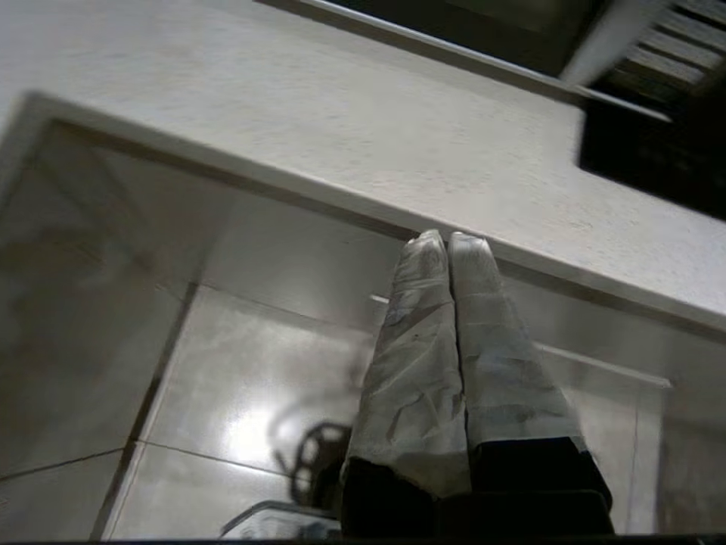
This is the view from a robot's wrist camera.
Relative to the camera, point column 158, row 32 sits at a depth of 17.5 inches.
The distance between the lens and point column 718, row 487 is 46.4 inches.
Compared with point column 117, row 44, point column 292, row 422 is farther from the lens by 27.8 inches.
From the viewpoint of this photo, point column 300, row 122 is 17.3 inches away.
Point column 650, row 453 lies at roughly 46.6 inches from the camera.
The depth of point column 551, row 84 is 17.9 inches.
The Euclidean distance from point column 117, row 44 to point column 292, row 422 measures 35.1 inches.
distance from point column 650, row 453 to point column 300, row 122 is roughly 48.5 inches
